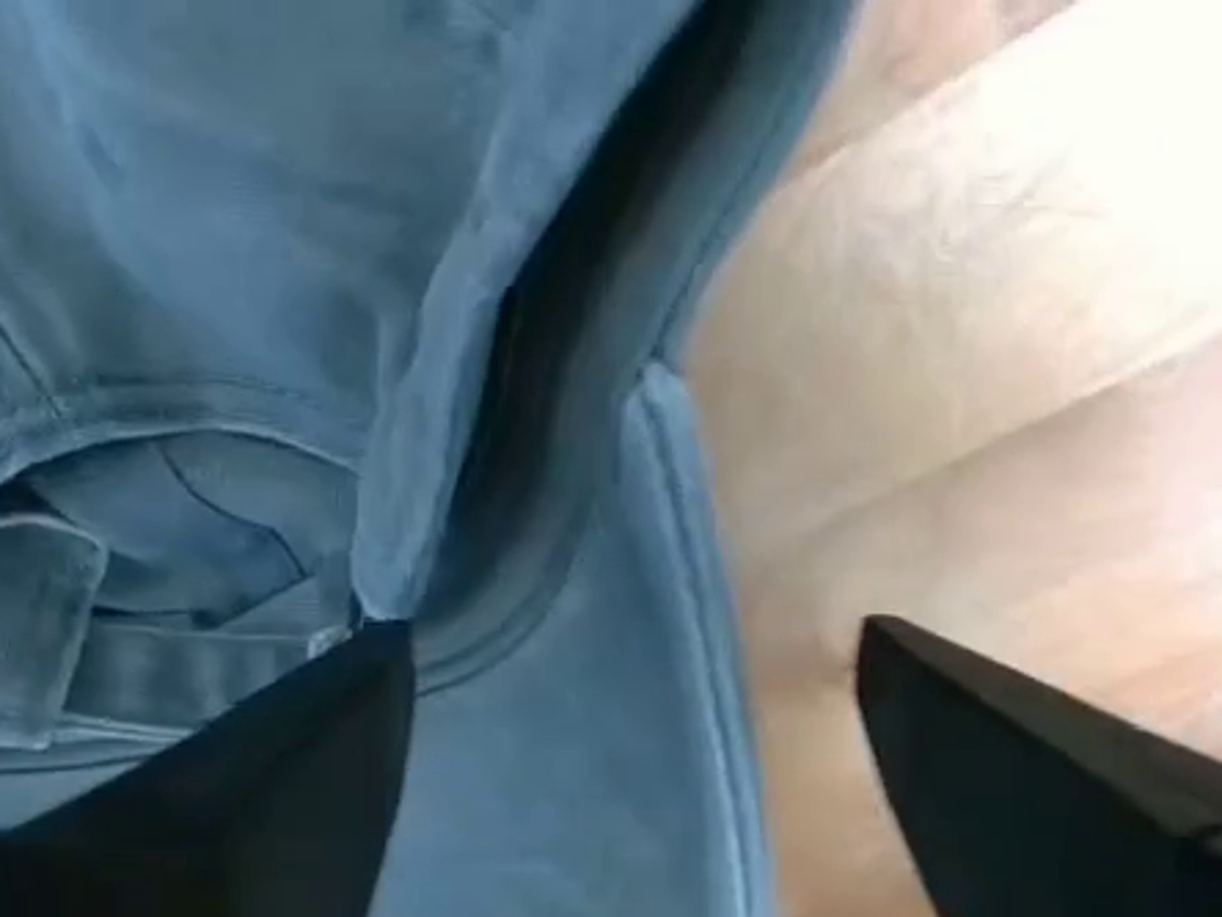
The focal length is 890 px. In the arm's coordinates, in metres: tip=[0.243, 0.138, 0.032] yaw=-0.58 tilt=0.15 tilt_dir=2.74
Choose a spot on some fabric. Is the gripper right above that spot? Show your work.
Fabric: at (119, 293)
Going straight down, the gripper lands at: (631, 635)
Offset right in the image: about -0.068 m
Offset up in the image: about 0.040 m
Image right, in the arm's axes = (cos(yaw), sin(yaw)) = (cos(-0.58), sin(-0.58)) = (0.836, -0.548)
Image up, in the arm's axes = (-sin(yaw), cos(yaw)) = (0.548, 0.836)
Move = offset right * image right + offset up * image up = -0.068 * (0.836, -0.548) + 0.040 * (0.548, 0.836) = (-0.035, 0.071) m
Goal = tip + move = (0.243, 0.138) + (-0.035, 0.071) = (0.208, 0.209) m
Length of the move = sqrt((-0.035)^2 + 0.071^2) = 0.079 m
Lined up (within 0.02 m)? 0.079 >= 0.02, so no
